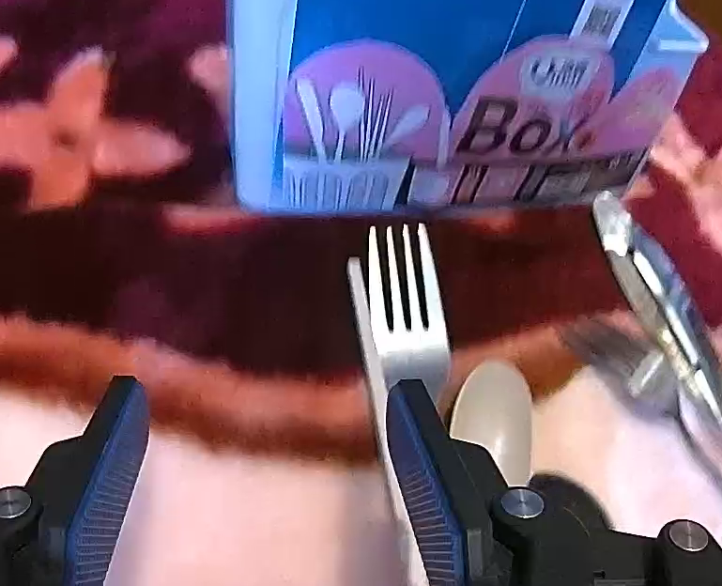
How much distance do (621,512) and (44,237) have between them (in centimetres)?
21.2

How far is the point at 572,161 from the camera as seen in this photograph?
21.3cm

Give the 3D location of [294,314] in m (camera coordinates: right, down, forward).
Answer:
(-0.021, 0.007, 0.179)

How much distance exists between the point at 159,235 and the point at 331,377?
0.250 feet

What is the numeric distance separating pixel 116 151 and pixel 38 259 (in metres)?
0.07

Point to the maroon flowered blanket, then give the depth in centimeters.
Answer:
[61,275], 17.1 centimeters

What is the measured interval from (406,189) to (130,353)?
108 mm

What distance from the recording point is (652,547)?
0.08 m

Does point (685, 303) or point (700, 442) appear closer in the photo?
point (700, 442)

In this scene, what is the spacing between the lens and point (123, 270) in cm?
17.6

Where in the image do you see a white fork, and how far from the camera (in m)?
[404,294], 0.185 m

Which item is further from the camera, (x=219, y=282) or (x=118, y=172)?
(x=118, y=172)

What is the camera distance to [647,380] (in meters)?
0.18

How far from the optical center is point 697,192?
26.0 centimetres

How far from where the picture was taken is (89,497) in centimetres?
7.8

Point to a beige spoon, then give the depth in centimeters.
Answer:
(493, 425), 16.3 centimeters

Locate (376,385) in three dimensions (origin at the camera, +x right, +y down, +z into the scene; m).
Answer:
(0.005, 0.027, 0.169)

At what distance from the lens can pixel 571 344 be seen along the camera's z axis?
19.3cm

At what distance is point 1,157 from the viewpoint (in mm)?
204
